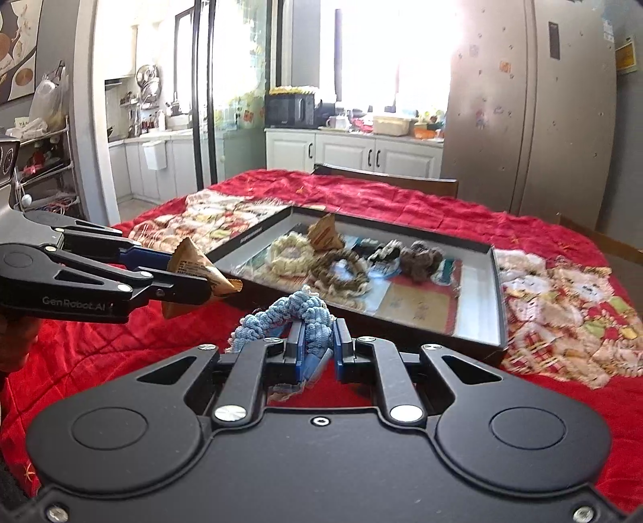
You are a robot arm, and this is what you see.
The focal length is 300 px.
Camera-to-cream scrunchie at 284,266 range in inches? 14 inches
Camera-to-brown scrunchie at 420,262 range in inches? 14 inches
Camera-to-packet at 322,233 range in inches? 16 inches
